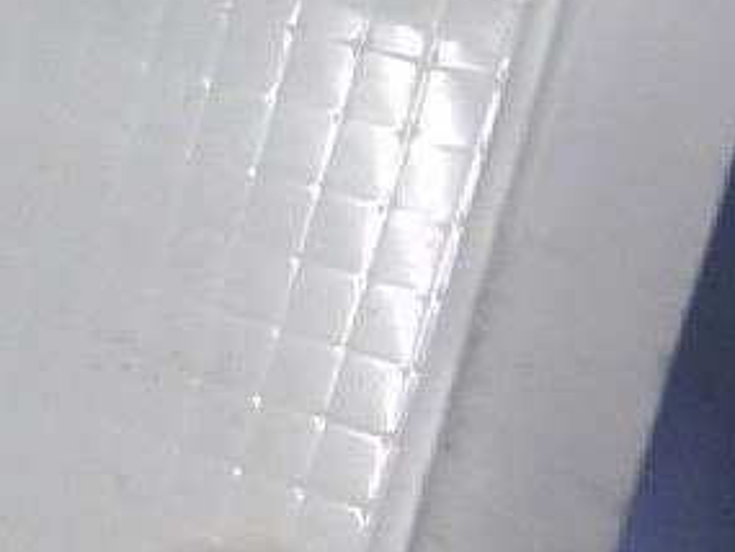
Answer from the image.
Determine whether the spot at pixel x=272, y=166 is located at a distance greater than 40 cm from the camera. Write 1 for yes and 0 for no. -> 0
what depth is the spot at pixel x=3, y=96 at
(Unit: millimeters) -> 343 mm.
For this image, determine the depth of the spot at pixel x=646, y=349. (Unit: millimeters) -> 82 mm.
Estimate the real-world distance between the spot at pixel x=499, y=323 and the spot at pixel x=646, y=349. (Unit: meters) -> 0.010 m.
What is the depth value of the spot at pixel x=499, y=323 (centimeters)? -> 8.2 cm.
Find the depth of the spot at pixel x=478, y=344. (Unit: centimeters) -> 8.2 cm.
